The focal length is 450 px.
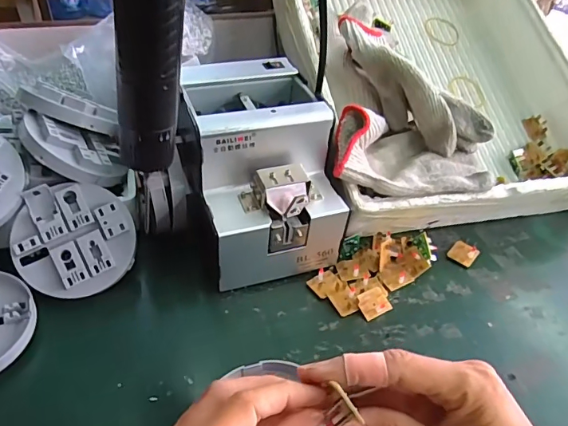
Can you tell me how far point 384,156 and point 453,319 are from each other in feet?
0.585

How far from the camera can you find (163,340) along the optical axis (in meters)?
0.380

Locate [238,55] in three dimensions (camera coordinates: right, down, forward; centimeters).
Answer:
(-6.4, -21.9, 62.5)

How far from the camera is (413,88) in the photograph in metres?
0.481

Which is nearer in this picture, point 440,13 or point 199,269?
point 199,269

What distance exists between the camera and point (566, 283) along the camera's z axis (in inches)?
18.54

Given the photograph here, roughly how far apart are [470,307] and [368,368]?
24.2 cm

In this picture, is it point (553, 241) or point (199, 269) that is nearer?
point (199, 269)

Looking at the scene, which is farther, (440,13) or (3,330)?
(440,13)

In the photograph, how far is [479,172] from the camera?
1.518 ft

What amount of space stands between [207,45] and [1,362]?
1.324 ft

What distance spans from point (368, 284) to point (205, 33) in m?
0.356

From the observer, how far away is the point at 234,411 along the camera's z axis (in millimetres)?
213

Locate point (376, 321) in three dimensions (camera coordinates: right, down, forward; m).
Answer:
(0.083, 0.098, 0.413)

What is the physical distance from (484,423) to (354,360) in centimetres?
6.7

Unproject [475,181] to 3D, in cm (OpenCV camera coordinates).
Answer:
(18.6, -3.1, 44.9)

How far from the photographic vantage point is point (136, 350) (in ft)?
1.208

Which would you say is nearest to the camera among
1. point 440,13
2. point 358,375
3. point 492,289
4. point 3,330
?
point 358,375

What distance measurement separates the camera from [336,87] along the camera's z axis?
0.534m

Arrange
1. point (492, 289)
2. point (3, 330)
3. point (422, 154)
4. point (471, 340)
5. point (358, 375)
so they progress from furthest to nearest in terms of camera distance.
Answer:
point (422, 154) > point (492, 289) > point (471, 340) > point (3, 330) > point (358, 375)

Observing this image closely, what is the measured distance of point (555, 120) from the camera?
0.569 m

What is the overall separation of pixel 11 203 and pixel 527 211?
53.7 centimetres

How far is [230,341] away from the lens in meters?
0.384
